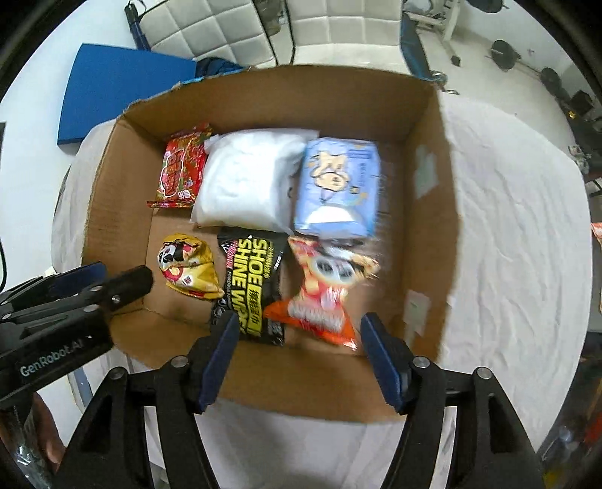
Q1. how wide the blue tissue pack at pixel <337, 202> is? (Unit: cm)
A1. 7.1 cm

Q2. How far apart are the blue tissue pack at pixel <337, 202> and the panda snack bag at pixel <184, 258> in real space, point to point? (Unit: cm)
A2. 14.5 cm

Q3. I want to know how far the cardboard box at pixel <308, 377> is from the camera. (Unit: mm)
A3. 165 mm

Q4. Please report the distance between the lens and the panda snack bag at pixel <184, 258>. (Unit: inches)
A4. 7.5 in

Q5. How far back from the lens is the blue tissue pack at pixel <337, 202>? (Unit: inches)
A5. 7.7 in

